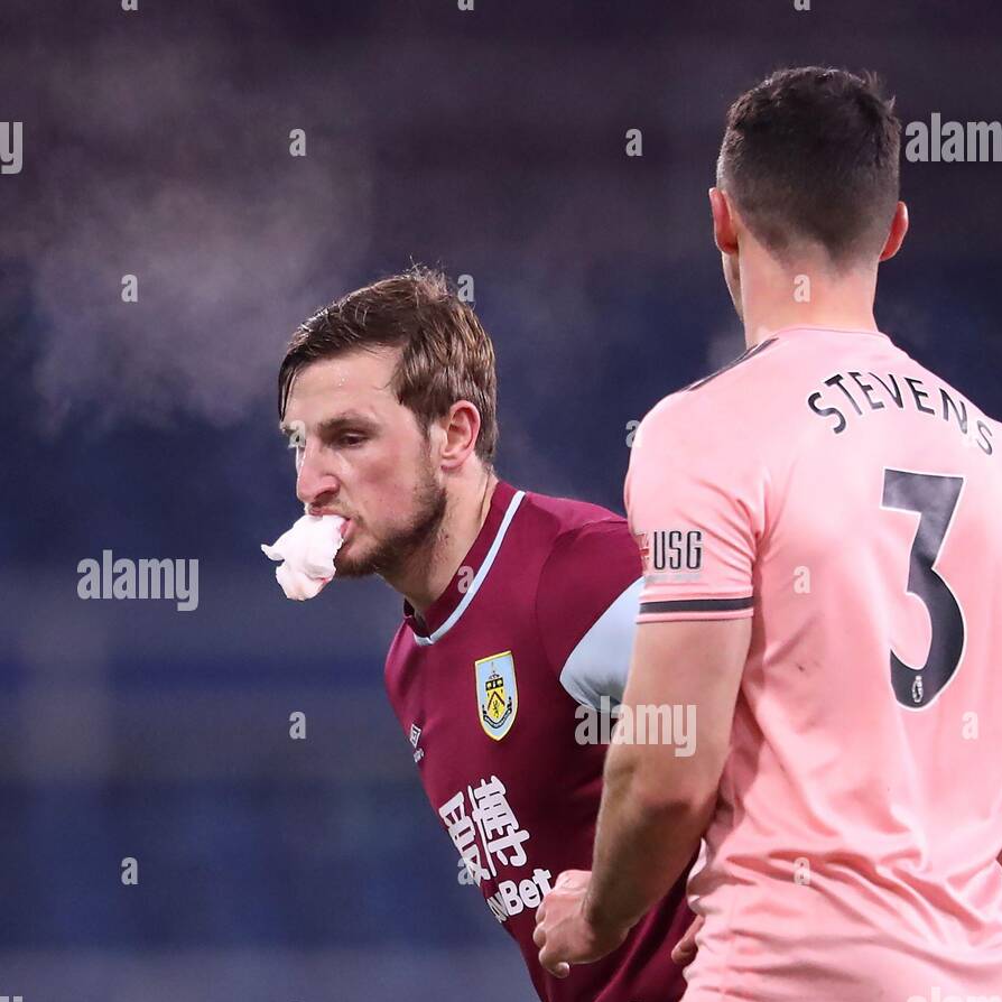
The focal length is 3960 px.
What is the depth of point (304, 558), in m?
4.887
